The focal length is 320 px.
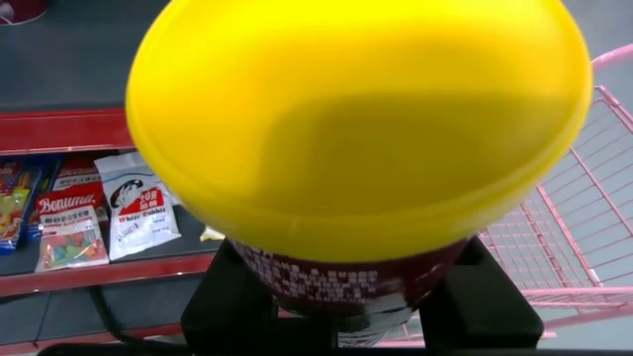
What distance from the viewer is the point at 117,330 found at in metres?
0.92

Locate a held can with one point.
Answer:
[361, 119]

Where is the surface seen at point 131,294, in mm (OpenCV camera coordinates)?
(-539, 339, 966)

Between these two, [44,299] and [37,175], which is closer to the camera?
[37,175]

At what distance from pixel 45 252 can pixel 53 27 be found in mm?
452

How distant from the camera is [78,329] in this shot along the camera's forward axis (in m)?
0.91

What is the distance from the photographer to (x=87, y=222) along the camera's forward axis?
2.093ft

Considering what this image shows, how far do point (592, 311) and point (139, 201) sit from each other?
2.830ft

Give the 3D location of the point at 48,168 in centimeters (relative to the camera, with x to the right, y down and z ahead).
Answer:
(-57.1, -2.1, 71.0)

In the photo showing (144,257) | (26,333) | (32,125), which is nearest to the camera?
(32,125)

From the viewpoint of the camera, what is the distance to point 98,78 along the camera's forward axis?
0.33 metres

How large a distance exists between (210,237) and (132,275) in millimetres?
169

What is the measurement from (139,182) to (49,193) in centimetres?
18.1

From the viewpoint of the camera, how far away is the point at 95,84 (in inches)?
12.60

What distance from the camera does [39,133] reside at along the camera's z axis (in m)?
0.30

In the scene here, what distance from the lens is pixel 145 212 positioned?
0.65 meters

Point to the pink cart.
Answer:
(593, 198)

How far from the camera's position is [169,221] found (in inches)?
25.88

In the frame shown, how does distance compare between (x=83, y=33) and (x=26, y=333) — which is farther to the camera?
(x=26, y=333)
